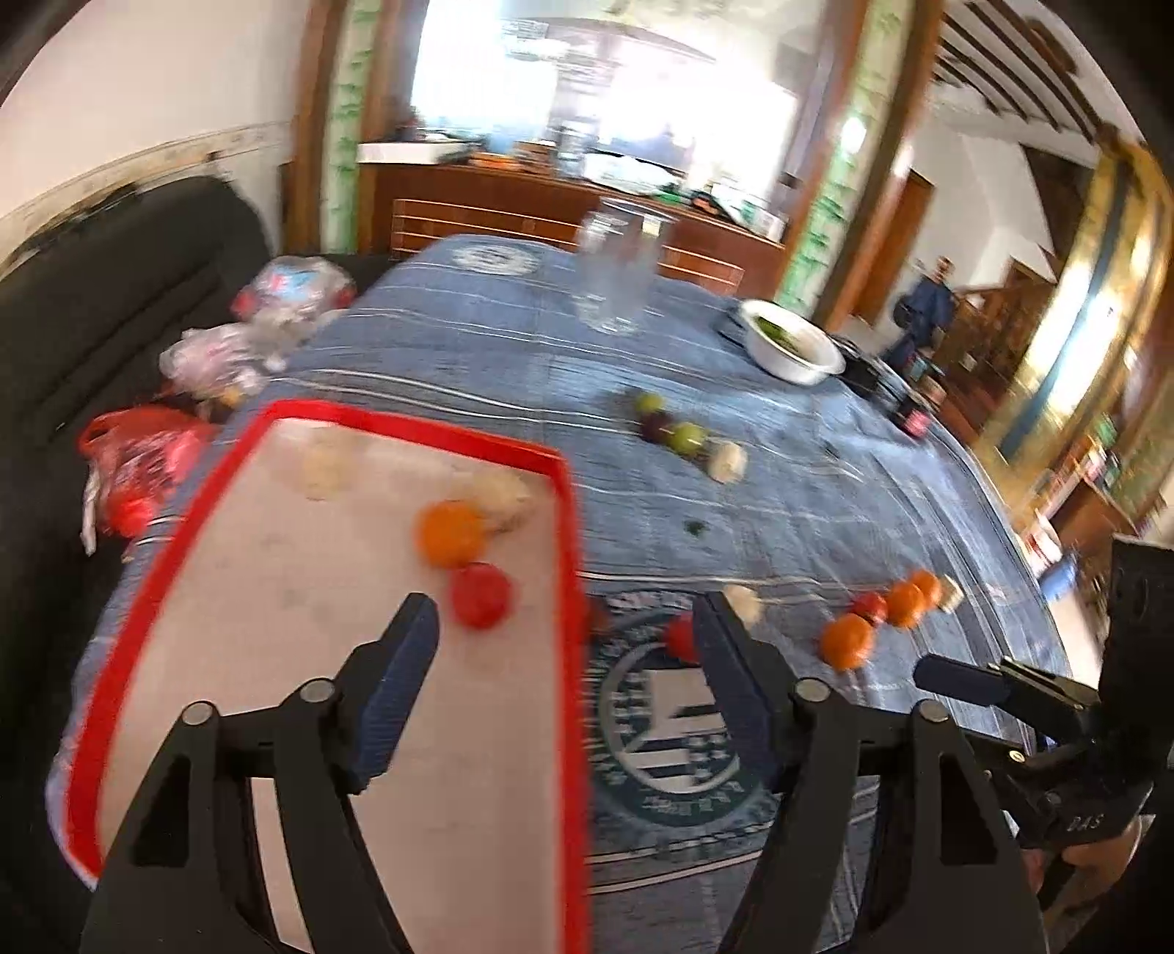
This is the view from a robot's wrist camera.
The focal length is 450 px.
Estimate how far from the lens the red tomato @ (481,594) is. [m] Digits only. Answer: 0.199
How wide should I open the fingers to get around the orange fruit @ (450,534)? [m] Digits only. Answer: 0.035
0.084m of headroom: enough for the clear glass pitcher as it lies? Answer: no
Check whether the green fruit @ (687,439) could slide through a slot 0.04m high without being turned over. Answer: yes
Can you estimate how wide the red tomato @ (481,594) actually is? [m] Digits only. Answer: 0.028
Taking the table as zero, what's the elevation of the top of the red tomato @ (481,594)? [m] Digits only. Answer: 0.030
